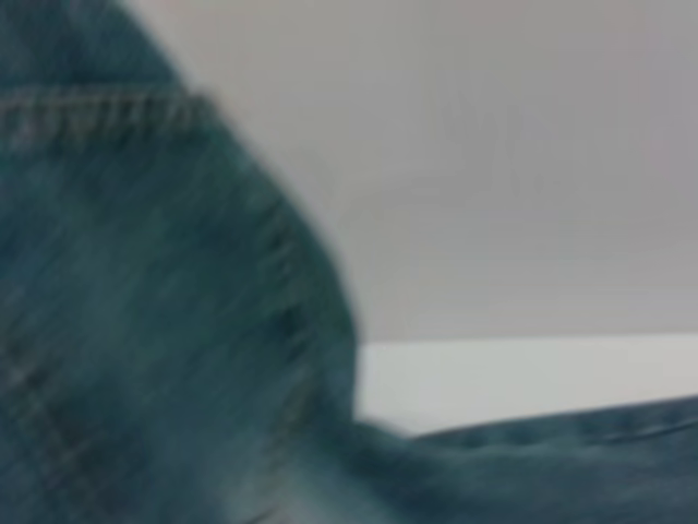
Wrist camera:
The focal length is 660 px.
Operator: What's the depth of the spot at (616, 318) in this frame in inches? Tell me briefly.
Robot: Approximately 14.4 inches.
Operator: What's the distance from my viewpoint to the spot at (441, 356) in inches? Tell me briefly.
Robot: About 15.6 inches from the camera.
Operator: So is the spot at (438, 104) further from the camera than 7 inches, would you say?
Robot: yes
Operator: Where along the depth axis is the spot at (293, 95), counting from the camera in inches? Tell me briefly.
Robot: About 14.6 inches.
